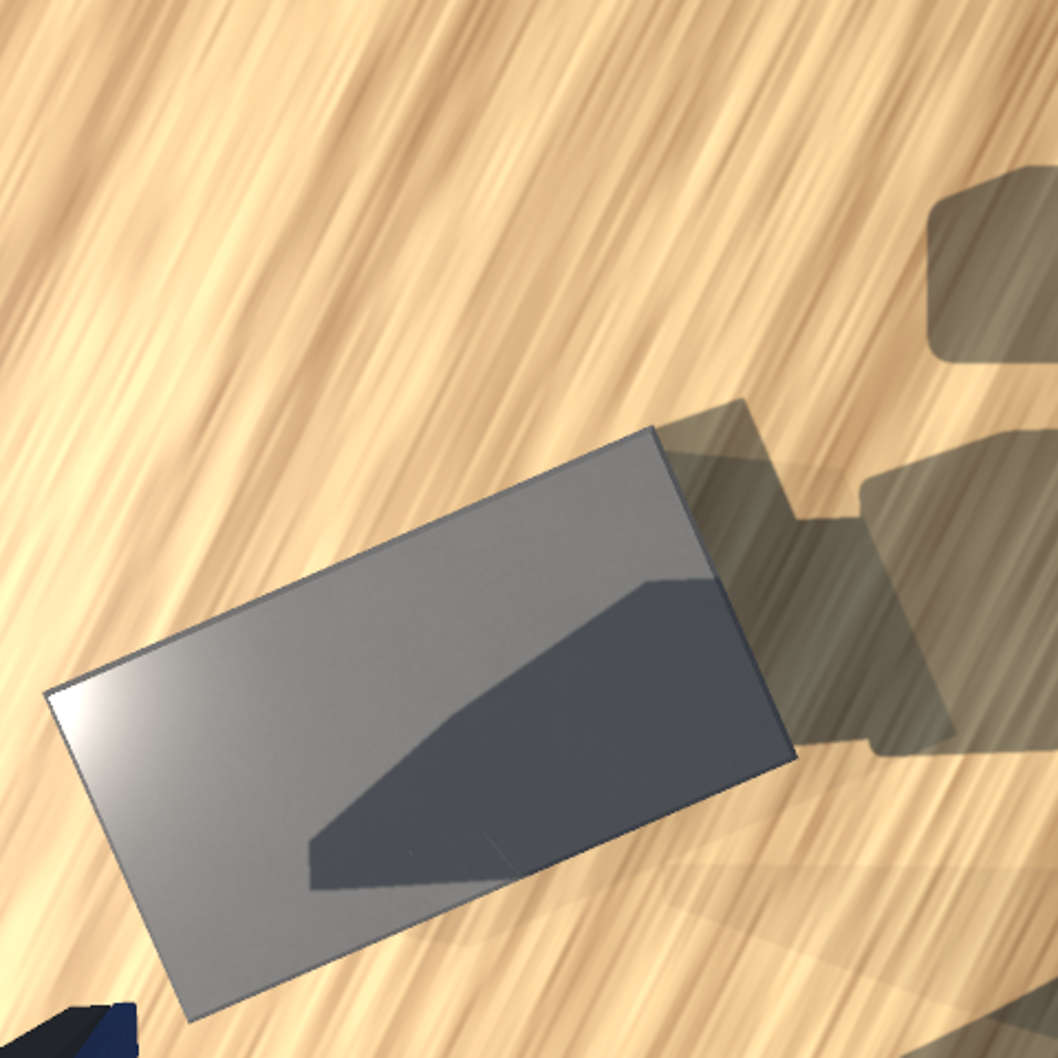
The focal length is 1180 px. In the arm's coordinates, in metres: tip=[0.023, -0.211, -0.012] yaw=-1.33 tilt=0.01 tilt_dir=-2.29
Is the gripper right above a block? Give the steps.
Block: pixel (419, 724)
Where the gripper would land: (536, 805)
Gap right in the picture ≈ -0.017 m
Gap up in the picture ≈ 0.022 m
Picture right, in the arm's axes = (cos(yaw), sin(yaw)) = (cos(-1.33), sin(-1.33)) = (0.238, -0.971)
Picture up, in the arm's axes = (-sin(yaw), cos(yaw)) = (0.971, 0.238)
Move = gap right × picture right + gap up × picture up = -0.017 × (0.238, -0.971) + 0.022 × (0.971, 0.238) = (0.017, 0.022) m
Goal = tip + move = (0.023, -0.211) + (0.017, 0.022) = (0.040, -0.189) m
Distance to move = √(0.017² + 0.022²) = 0.028 m
Lined up (within 0.02 m)? 0.028 ≥ 0.02, so no
